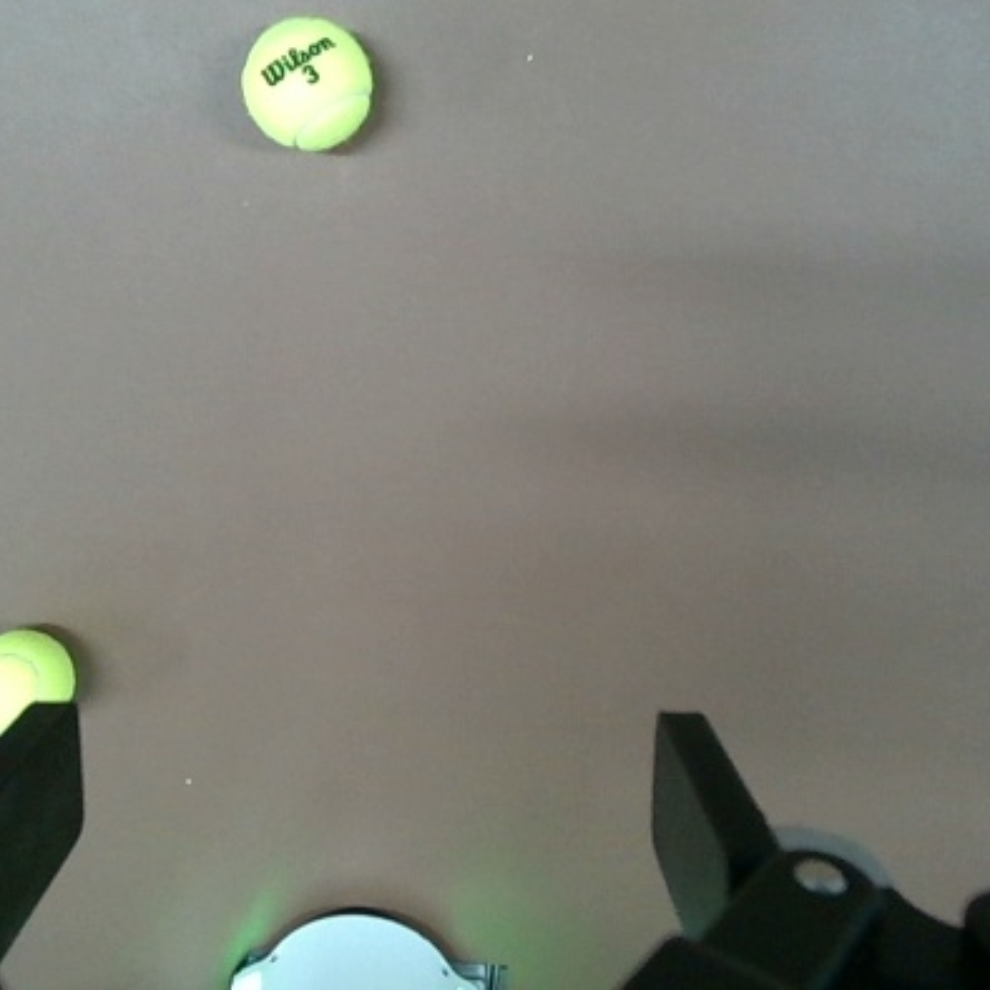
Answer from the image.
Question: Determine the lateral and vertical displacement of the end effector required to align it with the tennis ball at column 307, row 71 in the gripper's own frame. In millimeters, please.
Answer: left by 52, up by 198

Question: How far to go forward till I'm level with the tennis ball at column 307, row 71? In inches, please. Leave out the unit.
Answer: 13.7

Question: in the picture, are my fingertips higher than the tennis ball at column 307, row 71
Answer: no

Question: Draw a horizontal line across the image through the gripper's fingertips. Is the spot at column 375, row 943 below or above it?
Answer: below

